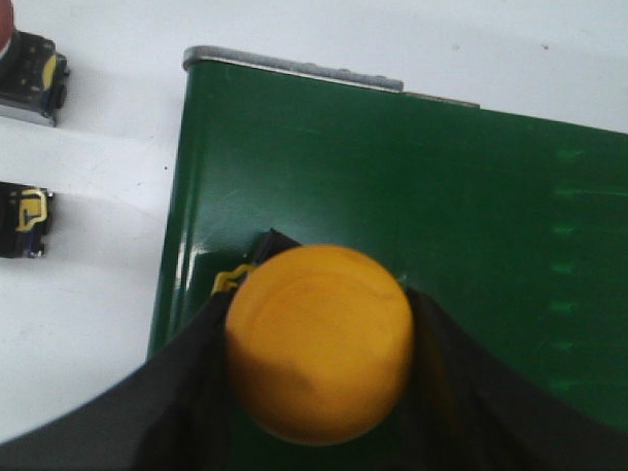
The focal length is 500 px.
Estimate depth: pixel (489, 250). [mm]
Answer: roughly 192 mm
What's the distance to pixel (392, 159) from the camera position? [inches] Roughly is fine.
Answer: roughly 7 in
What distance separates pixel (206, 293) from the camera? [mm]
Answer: roughly 171 mm
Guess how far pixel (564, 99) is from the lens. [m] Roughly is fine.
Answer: roughly 0.28 m
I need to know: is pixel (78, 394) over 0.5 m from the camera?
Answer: no
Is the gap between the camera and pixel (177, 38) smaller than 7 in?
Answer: no
